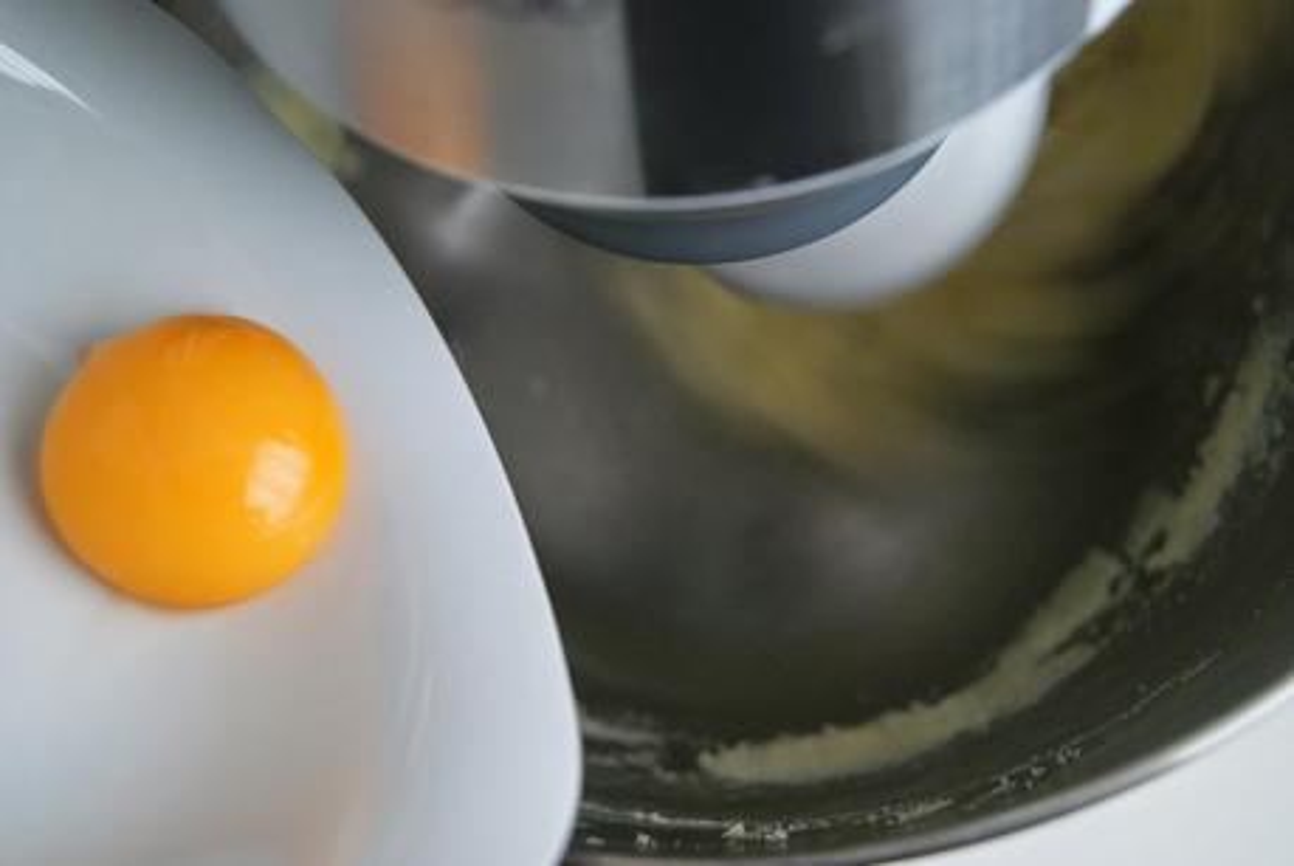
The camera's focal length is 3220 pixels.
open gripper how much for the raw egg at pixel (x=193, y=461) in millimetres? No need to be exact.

That'd be about 40 mm.

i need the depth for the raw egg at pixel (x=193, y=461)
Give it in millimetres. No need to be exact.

421 mm.

